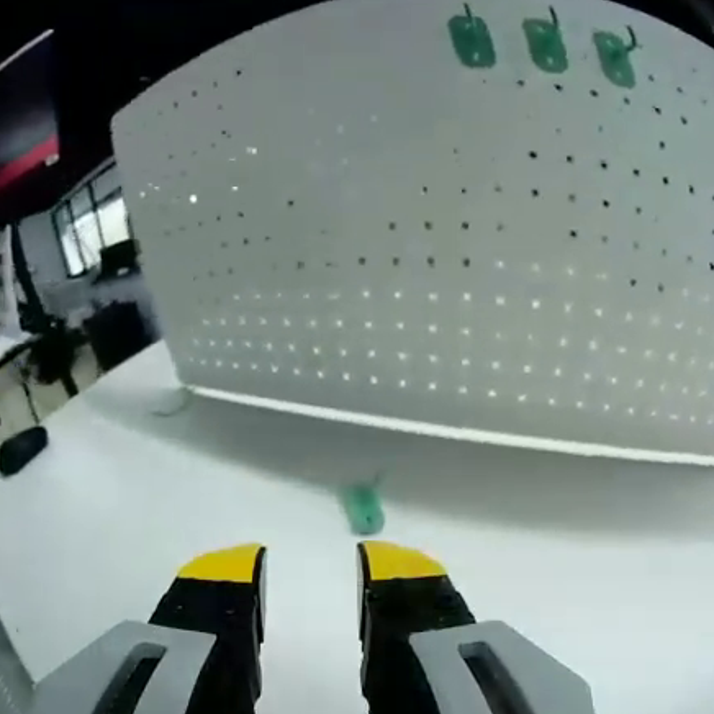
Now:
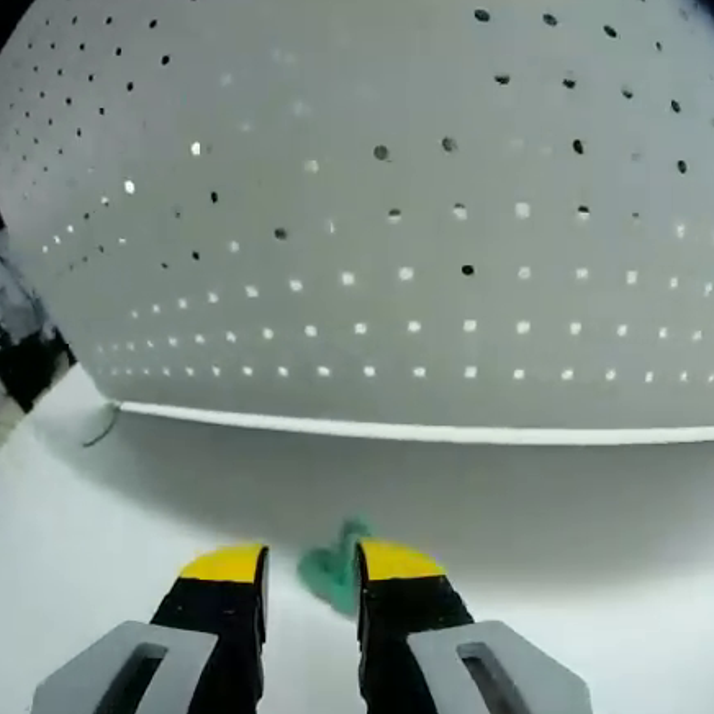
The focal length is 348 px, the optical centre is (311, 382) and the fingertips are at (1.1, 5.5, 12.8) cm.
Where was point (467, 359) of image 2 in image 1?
[473, 382]
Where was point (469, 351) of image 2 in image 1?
[475, 377]
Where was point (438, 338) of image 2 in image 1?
[455, 367]
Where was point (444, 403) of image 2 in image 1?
[454, 411]
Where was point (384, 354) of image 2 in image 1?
[417, 373]
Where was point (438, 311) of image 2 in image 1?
[457, 351]
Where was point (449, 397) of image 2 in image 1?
[458, 406]
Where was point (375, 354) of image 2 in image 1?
[412, 373]
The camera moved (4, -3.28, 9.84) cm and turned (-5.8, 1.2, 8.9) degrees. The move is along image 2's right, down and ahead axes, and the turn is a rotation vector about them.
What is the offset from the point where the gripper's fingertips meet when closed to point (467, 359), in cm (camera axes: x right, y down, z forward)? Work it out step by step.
Match in image 1: (473, 382)
Lens distortion: small
With the camera's turn undone = (473, 382) rotated by (5.8, -1.2, -8.9) degrees = (461, 322)
Shift in y = 322 - 359 = -37 px
Pixels from centre = 322 - 382 = -60 px
Depth = (focal length · move down - pixels from centre · move ahead) / shift = (348 · (-3.28) - (-60) · 9.84) / (-37) = (-1141.44 - (-590.4)) / (-37) = -551.04 / (-37) = 14.9 cm
Right of the camera ≈ 7.2 cm
Down from the camera ≈ -1.1 cm
From the fingertips = (right, down, depth) - fingertips = (7.2, -1.1, 14.9) - (1.1, 5.5, 12.8) = (6.1, -6.6, 2.1) cm
Between the fingers? no
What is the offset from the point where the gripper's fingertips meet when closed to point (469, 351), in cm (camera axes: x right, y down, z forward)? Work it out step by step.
Match in image 1: (475, 377)
Lens distortion: small
With the camera's turn undone = (475, 377) rotated by (5.8, -1.2, -8.9) degrees = (462, 317)
Shift in y = 317 - 351 = -34 px
Pixels from centre = 317 - 382 = -65 px
Depth = (focal length · move down - pixels from centre · move ahead) / shift = (348 · (-3.28) - (-65) · 9.84) / (-34) = (-1141.44 - (-639.6)) / (-34) = -501.84 / (-34) = 14.8 cm
Right of the camera ≈ 7.2 cm
Down from the camera ≈ -1.4 cm
From the fingertips = (right, down, depth) - fingertips = (7.2, -1.4, 14.8) - (1.1, 5.5, 12.8) = (6.1, -6.9, 2.0) cm
Between the fingers? no
